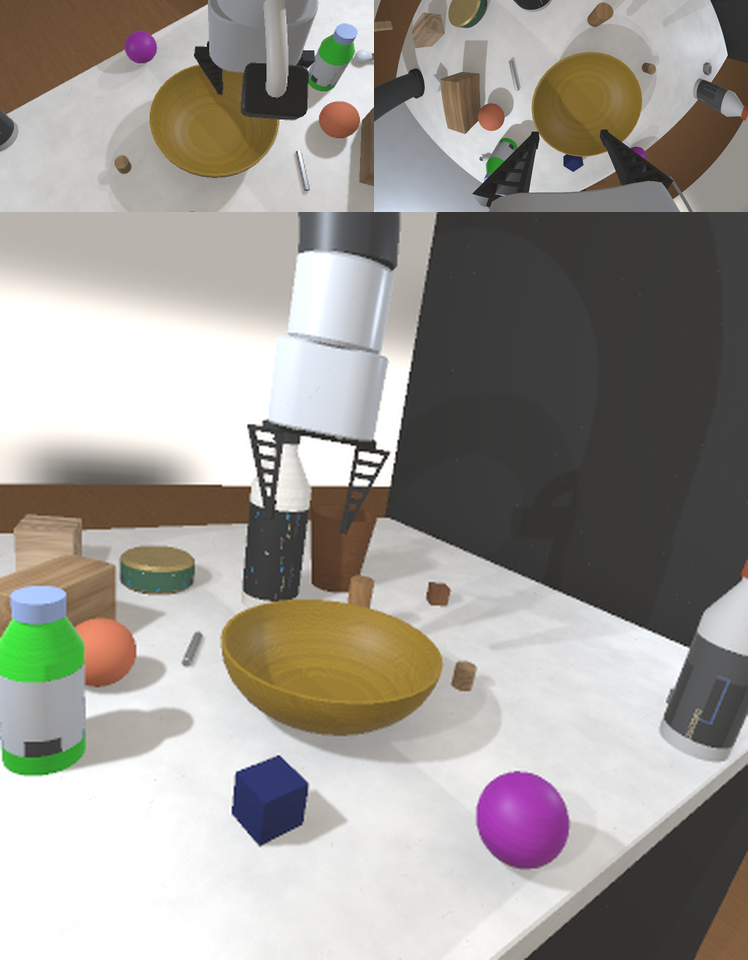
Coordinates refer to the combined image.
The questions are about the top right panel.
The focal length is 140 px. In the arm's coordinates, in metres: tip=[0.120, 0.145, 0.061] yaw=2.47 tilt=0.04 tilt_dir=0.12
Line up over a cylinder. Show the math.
Cylinder: at (600, 14)
Spot straight below the gripper: (565, 90)
Error right in the image ≈ 0.047 m
Error up in the image ≈ 0.128 m
Image right, in the arm's axes = (cos(yaw), sin(yaw)) = (cos(2.47), sin(2.47)) = (-0.783, 0.622)
Image up, in the arm's axes = (-sin(yaw), cos(yaw)) = (-0.622, -0.783)
Move = error right * image right + error up * image up = 0.047 * (-0.783, 0.622) + 0.128 * (-0.622, -0.783) = (-0.116, -0.071) m
Goal = tip + move = (0.120, 0.145) + (-0.116, -0.071) = (0.004, 0.074) m
Distance to move = sqrt((-0.116)^2 + (-0.071)^2) = 0.136 m
Lined up already (within 0.02 m)? 0.136 >= 0.02, so no
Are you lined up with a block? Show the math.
Block: at (461, 100)
Spot straight below the gripper: (565, 90)
Error right in the image ≈ -0.186 m
Error up in the image ≈ 0.006 m (as if seen from straight overhead; perspective puts the point's pixel below the landing spot)
Image right, in the arm's axes = (cos(yaw), sin(yaw)) = (cos(2.47), sin(2.47)) = (-0.783, 0.622)
Image up, in the arm's axes = (-sin(yaw), cos(yaw)) = (-0.622, -0.783)
Move = error right * image right + error up * image up = -0.186 * (-0.783, 0.622) + 0.006 * (-0.622, -0.783) = (0.142, -0.120) m
Goal = tip + move = (0.120, 0.145) + (0.142, -0.120) = (0.262, 0.025) m
Distance to move = sqrt(0.142^2 + (-0.120)^2) = 0.186 m
Lined up (within 0.02 m)? 0.186 >= 0.02, so no
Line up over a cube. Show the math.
Cube: at (572, 162)
Spot straight below the gripper: (565, 90)
Error right in the image ≈ 0.017 m
Error up in the image ≈ -0.159 m
Image right, in the arm's axes = (cos(yaw), sin(yaw)) = (cos(2.47), sin(2.47)) = (-0.783, 0.622)
Image up, in the arm's axes = (-sin(yaw), cos(yaw)) = (-0.622, -0.783)
Move = error right * image right + error up * image up = 0.017 * (-0.783, 0.622) + (-0.159) * (-0.622, -0.783) = (0.086, 0.135) m
Goal = tip + move = (0.120, 0.145) + (0.086, 0.135) = (0.206, 0.280) m
Distance to move = sqrt(0.086^2 + 0.135^2) = 0.160 m
Lined up already (within 0.02 m)? 0.160 >= 0.02, so no
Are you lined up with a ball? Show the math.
Ball: at (491, 117)
Spot straight below the gripper: (565, 90)
Error right in the image ≈ -0.138 m
Error up in the image ≈ -0.035 m
Image right, in the arm's axes = (cos(yaw), sin(yaw)) = (cos(2.47), sin(2.47)) = (-0.783, 0.622)
Image up, in the arm's axes = (-sin(yaw), cos(yaw)) = (-0.622, -0.783)
Move = error right * image right + error up * image up = -0.138 * (-0.783, 0.622) + (-0.035) * (-0.622, -0.783) = (0.130, -0.058) m
Goal = tip + move = (0.120, 0.145) + (0.130, -0.058) = (0.250, 0.087) m
Distance to move = sqrt(0.130^2 + (-0.058)^2) = 0.142 m
Lined up (within 0.02 m)? 0.142 >= 0.02, so no
